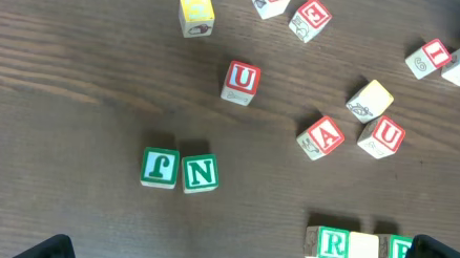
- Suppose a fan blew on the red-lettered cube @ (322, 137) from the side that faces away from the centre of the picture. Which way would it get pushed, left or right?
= left
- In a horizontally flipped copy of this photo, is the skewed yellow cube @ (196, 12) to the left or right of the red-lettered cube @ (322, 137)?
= right
